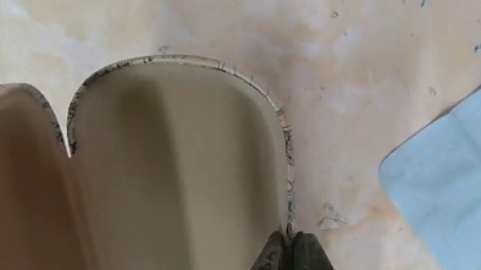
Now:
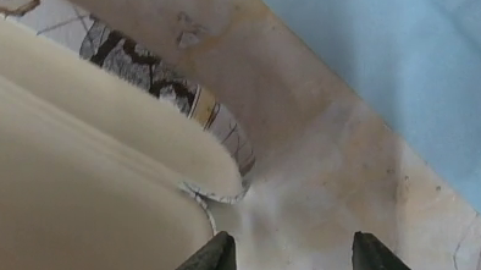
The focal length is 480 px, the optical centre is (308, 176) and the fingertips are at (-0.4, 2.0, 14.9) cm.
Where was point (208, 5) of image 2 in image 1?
[351, 202]
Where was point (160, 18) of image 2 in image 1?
[308, 203]
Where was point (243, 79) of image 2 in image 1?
[368, 261]
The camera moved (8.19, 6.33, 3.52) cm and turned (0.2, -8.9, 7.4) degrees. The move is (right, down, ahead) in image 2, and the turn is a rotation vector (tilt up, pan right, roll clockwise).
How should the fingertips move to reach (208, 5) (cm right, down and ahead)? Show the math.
Same point in image 1: (351, 202)
Lens distortion: small
Corrected for the turn = (351, 202) rotated by (-0.2, 8.9, -7.4) degrees = (431, 194)
Disparity in x = 431 - 208 = 223 px
Pixels from centre = 431 - 308 = 123 px
Depth = (focal length * move right - pixels from centre * move ahead) / disparity = (480 * 8.19 - 123 * 3.52) / 223 = (3931.2 - 432.96) / 223 = 3498.24 / 223 = 15.7 cm
Right of the camera = (x - centre x) * depth / focal length = (208 - 308) * 15.7 / 480 = -3.3 cm
Down from the camera = (y - centre y) * depth / focal length = (5 - 176) * 15.7 / 480 = -5.6 cm
From the fingertips = (right, down, depth) - fingertips = (-3.3, -5.6, 15.7) - (-0.4, 2.0, 14.9) = (-2.9, -7.6, 0.8) cm
Would the fingertips close on that exact spot? no
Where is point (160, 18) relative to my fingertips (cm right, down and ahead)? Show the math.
Same point in image 1: (308, 203)
Lens distortion: small
Corrected for the turn = (308, 203) rotated by (-0.2, 8.9, -7.4) degrees = (387, 200)
Disparity in x = 387 - 160 = 227 px
Pixels from centre = 387 - 308 = 79 px
Depth = (focal length * move right - pixels from centre * move ahead) / disparity = (480 * 8.19 - 79 * 3.52) / 227 = (3931.2 - 278.08) / 227 = 3653.12 / 227 = 16.1 cm
Right of the camera = (x - centre x) * depth / focal length = (160 - 308) * 16.1 / 480 = -5.0 cm
Down from the camera = (y - centre y) * depth / focal length = (18 - 176) * 16.1 / 480 = -5.3 cm
From the fingertips = (right, down, depth) - fingertips = (-5.0, -5.3, 16.1) - (-0.4, 2.0, 14.9) = (-4.6, -7.3, 1.2) cm
Would the fingertips close on that exact spot? no
